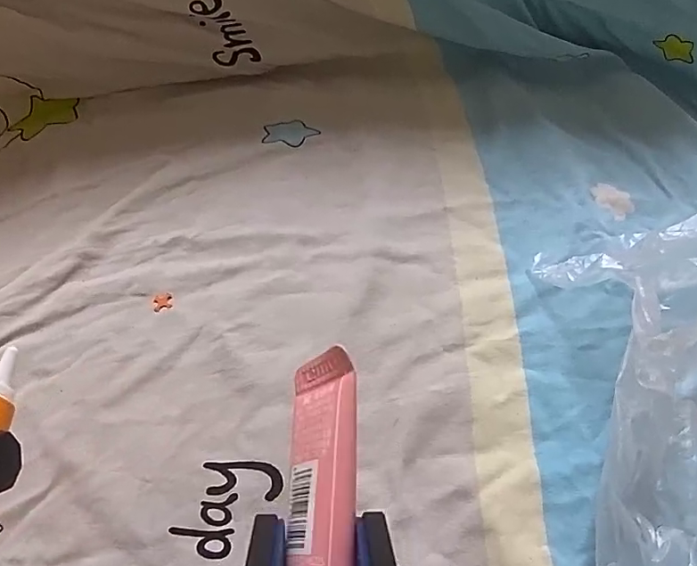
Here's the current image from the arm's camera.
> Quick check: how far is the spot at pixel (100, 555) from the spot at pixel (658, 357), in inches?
9
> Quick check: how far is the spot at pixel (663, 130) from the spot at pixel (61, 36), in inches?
17
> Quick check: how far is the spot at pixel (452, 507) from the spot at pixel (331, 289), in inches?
5
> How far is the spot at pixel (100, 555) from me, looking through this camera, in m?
0.19
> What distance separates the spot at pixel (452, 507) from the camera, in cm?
20
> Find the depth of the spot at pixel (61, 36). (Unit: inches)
13
